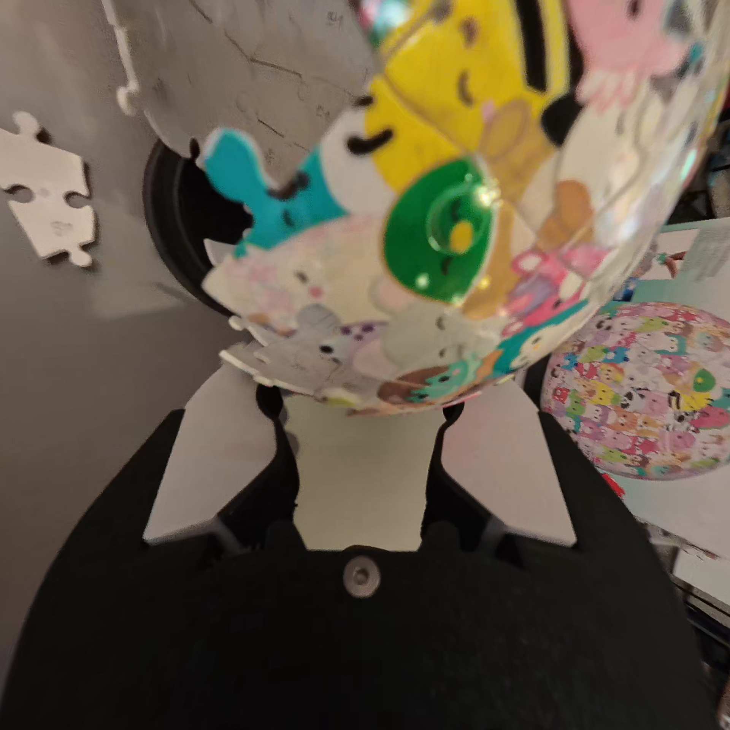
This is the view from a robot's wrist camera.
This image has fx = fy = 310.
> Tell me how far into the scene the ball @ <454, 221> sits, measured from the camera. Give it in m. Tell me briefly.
In camera coordinates, the ball @ <454, 221> has a depth of 0.040 m.
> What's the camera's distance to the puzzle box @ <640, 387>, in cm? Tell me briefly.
The z-distance from the camera to the puzzle box @ <640, 387> is 20.4 cm.
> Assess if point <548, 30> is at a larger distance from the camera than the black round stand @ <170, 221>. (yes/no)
no
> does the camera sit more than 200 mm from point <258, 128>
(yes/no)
no
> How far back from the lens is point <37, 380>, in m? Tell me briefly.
From the lens, point <37, 380> is about 0.113 m away.
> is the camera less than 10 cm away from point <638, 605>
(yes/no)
yes
